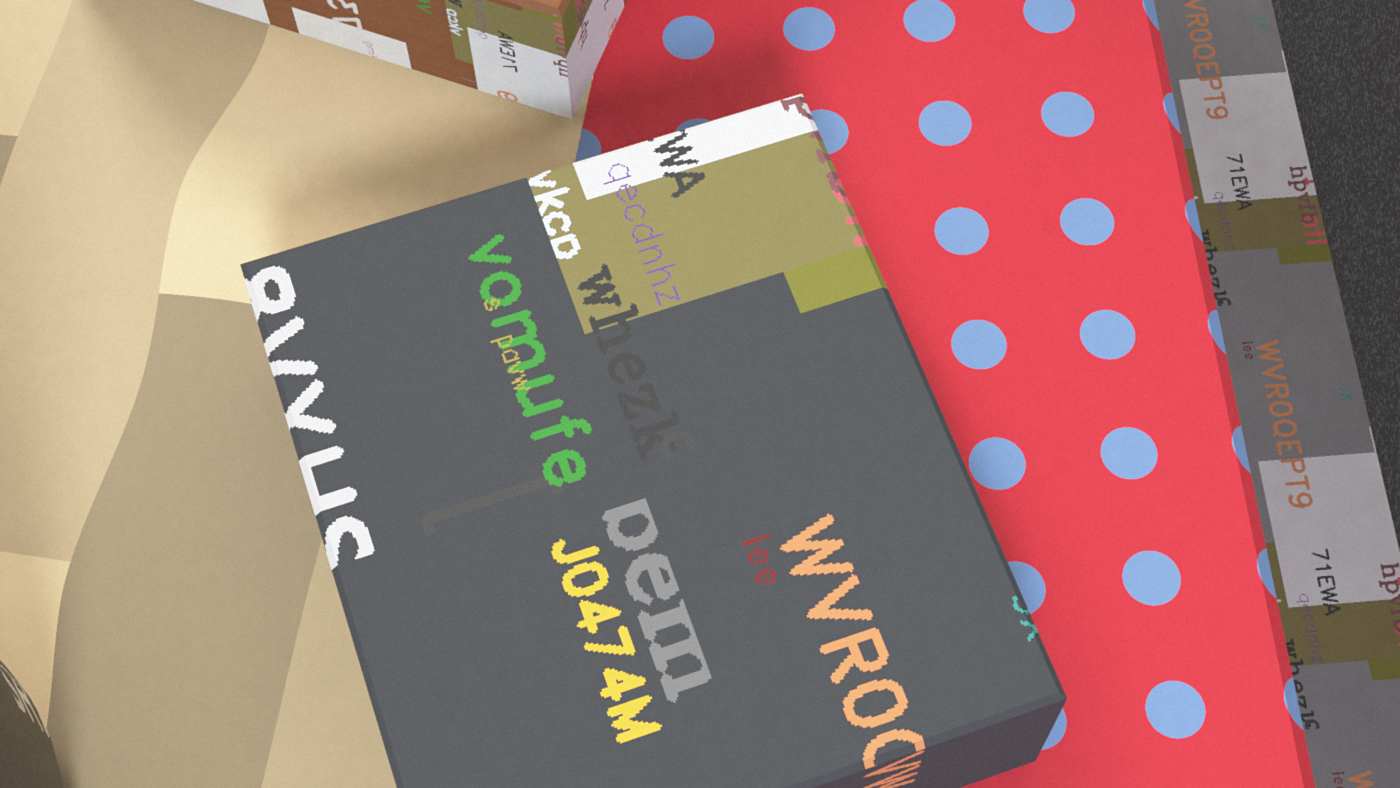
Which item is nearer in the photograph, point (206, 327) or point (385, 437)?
point (385, 437)

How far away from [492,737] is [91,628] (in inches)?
2.48

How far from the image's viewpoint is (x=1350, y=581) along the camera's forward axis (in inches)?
44.74

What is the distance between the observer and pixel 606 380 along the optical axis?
0.831 ft

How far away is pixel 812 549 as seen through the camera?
0.802 ft

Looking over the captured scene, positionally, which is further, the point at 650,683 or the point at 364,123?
the point at 364,123

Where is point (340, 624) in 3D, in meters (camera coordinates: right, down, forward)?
(-0.044, 0.028, 0.269)

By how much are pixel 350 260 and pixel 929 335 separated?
0.251 ft

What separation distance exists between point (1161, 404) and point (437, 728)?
10.5cm

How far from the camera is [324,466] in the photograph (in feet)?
0.816

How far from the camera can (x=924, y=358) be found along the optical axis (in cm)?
28.4

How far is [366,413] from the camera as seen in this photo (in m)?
0.251

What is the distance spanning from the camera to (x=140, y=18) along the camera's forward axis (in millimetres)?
307

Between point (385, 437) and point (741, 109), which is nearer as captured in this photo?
point (385, 437)

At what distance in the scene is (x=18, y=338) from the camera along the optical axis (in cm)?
28.6

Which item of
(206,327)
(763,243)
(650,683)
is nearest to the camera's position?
(650,683)

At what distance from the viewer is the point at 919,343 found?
0.936ft

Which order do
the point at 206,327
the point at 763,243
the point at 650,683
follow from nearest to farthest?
the point at 650,683 → the point at 763,243 → the point at 206,327

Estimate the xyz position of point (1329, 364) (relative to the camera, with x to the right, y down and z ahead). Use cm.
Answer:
(34.2, -1.6, 118.9)

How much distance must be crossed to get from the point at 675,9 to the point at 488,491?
0.298ft

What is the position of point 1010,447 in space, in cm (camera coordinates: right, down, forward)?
(4.0, 0.7, 27.9)
